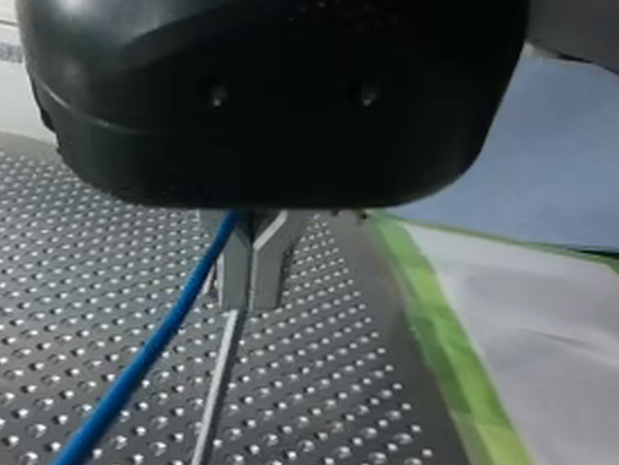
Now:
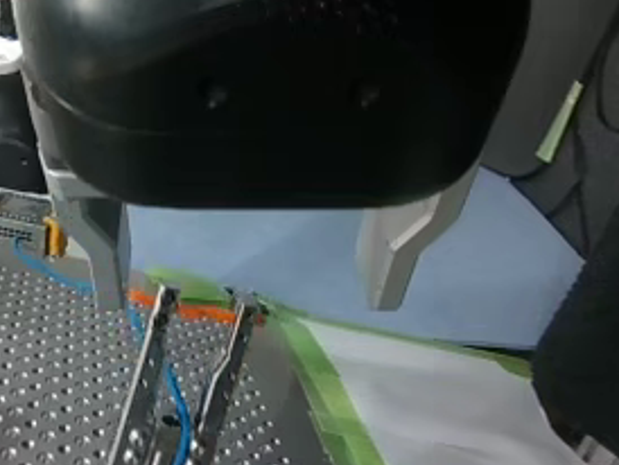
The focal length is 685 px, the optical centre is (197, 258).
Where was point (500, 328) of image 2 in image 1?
[613, 232]
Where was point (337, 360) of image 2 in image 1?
[434, 257]
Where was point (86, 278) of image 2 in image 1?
hidden
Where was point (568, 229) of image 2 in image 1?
out of view
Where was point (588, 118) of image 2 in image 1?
out of view
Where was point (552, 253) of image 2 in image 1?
out of view
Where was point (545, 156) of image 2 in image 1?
out of view
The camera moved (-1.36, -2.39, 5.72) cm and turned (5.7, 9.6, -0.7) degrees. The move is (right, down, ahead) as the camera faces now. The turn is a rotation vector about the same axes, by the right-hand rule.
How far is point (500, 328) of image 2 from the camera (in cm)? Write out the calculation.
In image 1: (613, 232)
Lens distortion: small
Without the rotation = (613, 232) rotated by (-5.7, -9.6, 0.7) degrees = (469, 304)
Parallax in x = 469 − 500 = -31 px
Pixels from centre = 469 − 197 = 272 px
Depth = (focal length × move right − pixels from centre × move ahead) / parallax = (685 × (-1.36) − 272 × 5.72) / (-31) = (-931.6 − 1555.84) / (-31) = -2487.44 / (-31) = 80.2 cm
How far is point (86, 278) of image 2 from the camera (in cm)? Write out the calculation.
In image 1: hidden, so can't triangulate
Depth by eye ≈ 62.7 cm
